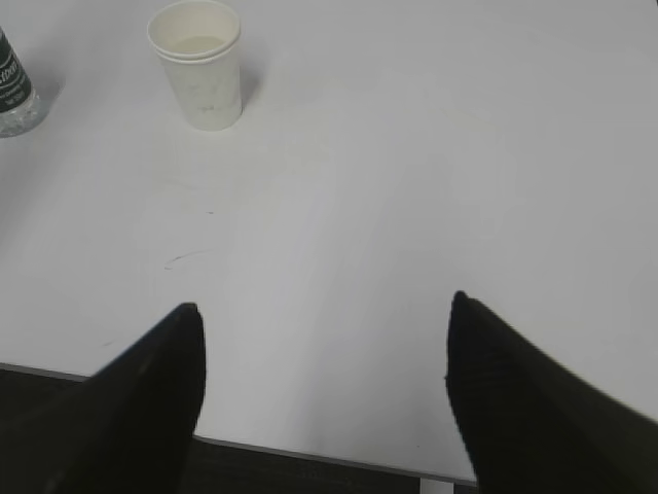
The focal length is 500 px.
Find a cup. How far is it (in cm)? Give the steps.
Pixel: (200, 63)
Endpoints: (164, 65), (239, 64)
Size in the image = √((239 − 164)² + (65 − 64)²) = 75 px
True size ≈ 5.9 cm
Distance = focal length × true size ÷ size in the image = 500 × 5.9 ÷ 75 = 39.3 cm
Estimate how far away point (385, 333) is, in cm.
35.3
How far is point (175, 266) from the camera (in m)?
0.378
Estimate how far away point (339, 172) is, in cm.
43.3
